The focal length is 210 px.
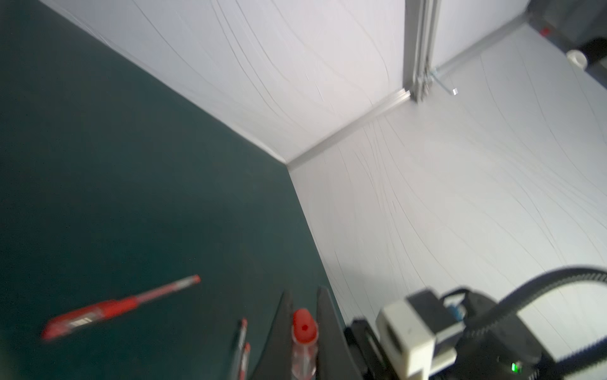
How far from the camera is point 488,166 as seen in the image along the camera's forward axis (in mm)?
669

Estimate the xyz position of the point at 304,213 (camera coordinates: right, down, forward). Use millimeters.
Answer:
(16, 117, 897)

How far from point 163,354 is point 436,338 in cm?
26.6

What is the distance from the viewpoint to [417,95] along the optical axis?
2.587 ft

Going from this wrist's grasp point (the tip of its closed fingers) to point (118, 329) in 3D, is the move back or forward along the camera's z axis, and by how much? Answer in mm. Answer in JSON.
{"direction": "forward", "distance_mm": 112}

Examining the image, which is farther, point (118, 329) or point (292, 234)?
point (292, 234)

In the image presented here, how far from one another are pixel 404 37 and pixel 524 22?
489mm

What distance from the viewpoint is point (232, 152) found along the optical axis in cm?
56.5

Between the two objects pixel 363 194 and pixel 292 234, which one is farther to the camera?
pixel 363 194

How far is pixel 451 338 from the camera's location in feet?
0.456

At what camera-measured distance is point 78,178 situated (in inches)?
9.23

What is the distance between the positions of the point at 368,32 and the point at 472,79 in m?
0.474

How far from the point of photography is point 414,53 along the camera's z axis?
0.652 meters

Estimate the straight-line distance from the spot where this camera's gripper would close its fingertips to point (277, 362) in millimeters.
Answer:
36

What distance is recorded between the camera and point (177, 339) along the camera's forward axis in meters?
0.248

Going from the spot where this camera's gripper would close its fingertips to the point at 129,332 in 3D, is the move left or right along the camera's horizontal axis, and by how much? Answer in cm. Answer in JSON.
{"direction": "left", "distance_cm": 17.2}

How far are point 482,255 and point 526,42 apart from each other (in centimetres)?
67.8

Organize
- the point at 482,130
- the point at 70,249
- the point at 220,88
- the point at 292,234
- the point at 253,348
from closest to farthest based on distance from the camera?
the point at 70,249
the point at 253,348
the point at 220,88
the point at 292,234
the point at 482,130

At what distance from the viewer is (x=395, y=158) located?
79.3 centimetres

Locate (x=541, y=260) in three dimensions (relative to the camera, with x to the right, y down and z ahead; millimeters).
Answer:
(648, 195, 571)

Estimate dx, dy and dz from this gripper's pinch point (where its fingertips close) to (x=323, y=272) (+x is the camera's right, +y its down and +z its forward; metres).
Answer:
(0.080, 0.233, 0.627)

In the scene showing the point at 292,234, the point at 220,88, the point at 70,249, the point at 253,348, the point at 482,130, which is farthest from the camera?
the point at 482,130

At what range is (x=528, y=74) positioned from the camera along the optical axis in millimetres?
683

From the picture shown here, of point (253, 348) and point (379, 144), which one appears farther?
point (379, 144)

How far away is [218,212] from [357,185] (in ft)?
1.870

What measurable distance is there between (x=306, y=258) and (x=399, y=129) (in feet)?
1.860

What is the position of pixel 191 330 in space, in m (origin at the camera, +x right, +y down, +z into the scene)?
(-0.136, 0.172, 0.266)
